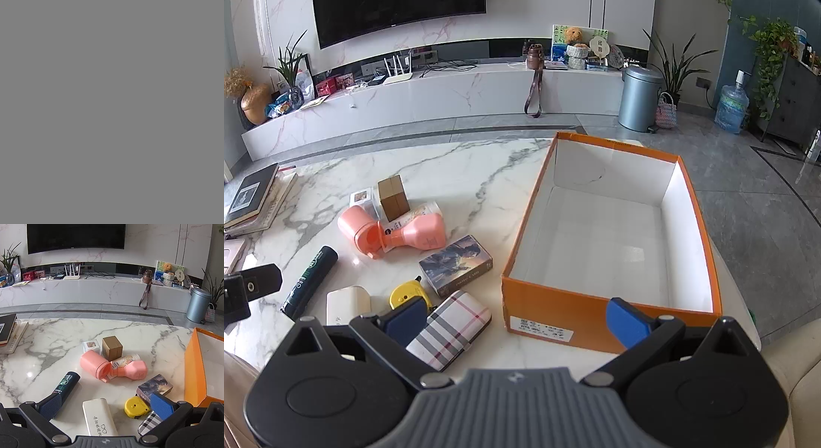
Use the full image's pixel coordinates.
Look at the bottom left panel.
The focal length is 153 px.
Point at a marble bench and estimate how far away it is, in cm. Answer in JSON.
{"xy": [56, 335], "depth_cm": 57.2}
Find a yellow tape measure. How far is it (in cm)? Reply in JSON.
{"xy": [134, 406], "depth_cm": 33.9}
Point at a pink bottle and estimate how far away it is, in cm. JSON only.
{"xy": [131, 371], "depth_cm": 40.1}
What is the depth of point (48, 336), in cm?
56.3
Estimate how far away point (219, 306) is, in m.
1.884
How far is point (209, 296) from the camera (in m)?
1.370
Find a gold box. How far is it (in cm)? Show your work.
Location: (112, 348)
Endpoints: (101, 347), (122, 349)
Apparent size = sqrt((122 - 101)^2 + (349 - 347)^2) = 21 px
Real size: about 6.5 cm
Distance = focal length * real size / apparent size = 153 * 6.5 / 21 = 47.4 cm
